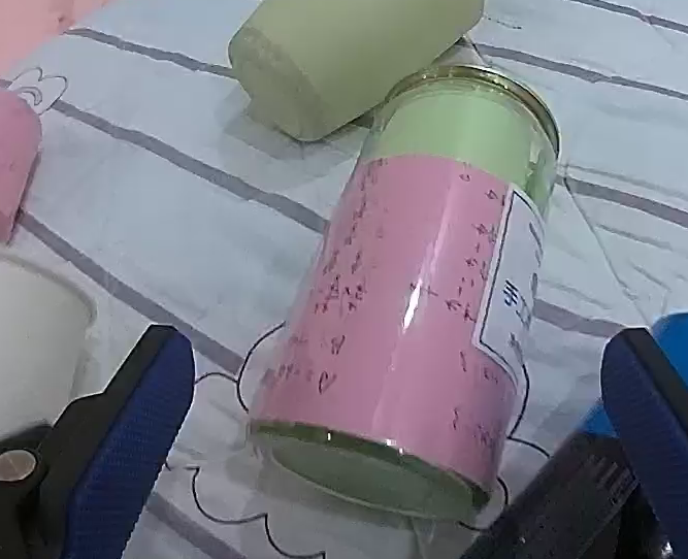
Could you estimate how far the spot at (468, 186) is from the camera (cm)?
The camera is 17.1 centimetres from the spot at (468, 186).
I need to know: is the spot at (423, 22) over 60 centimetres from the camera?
no
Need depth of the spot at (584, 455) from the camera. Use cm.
Somewhere near 13.6 centimetres.
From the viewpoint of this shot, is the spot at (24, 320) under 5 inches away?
no
